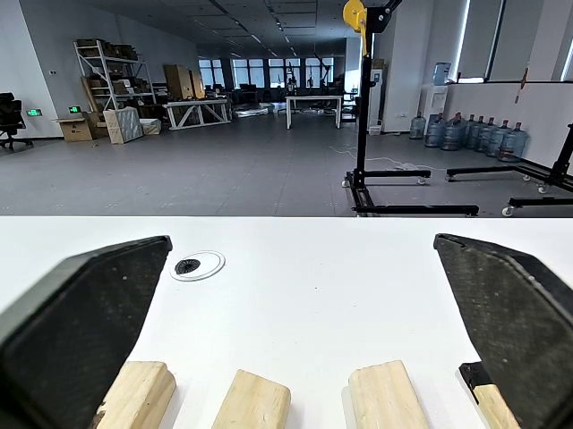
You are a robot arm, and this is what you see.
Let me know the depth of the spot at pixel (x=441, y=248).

9.0 cm

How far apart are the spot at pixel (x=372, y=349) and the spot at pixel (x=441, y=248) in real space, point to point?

15.3 cm

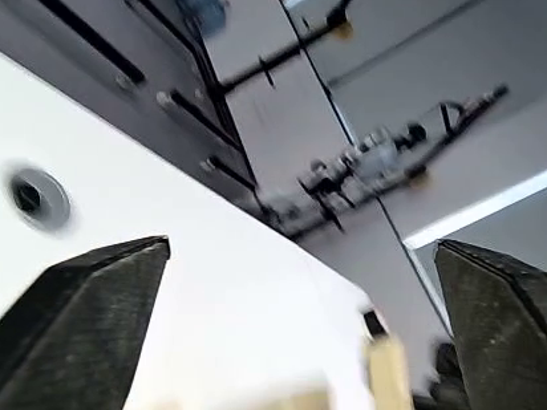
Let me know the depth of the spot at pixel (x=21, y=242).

30.3 cm

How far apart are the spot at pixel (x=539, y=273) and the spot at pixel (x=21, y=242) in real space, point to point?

32.5 cm

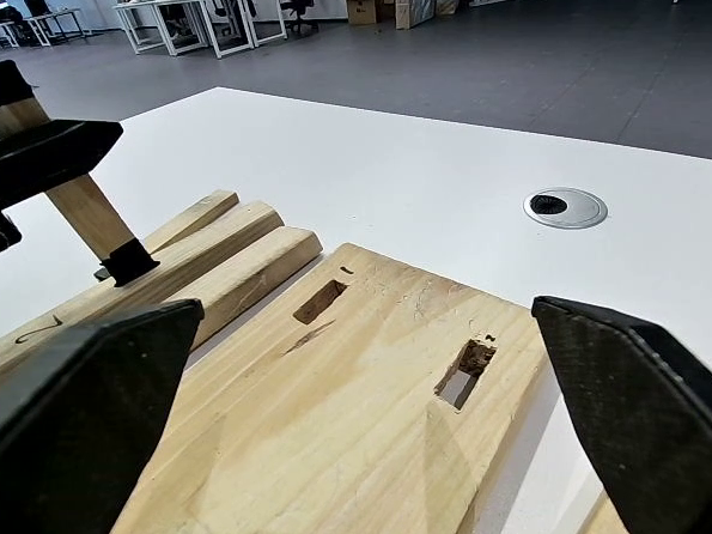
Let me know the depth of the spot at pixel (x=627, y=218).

27.0 cm

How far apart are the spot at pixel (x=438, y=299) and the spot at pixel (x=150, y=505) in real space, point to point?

15.8 cm

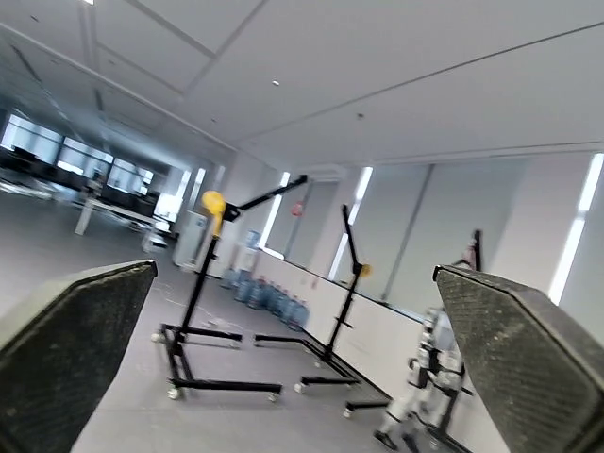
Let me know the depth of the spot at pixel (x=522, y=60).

162.4 cm

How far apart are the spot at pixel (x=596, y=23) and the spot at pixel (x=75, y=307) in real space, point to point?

213.6 cm

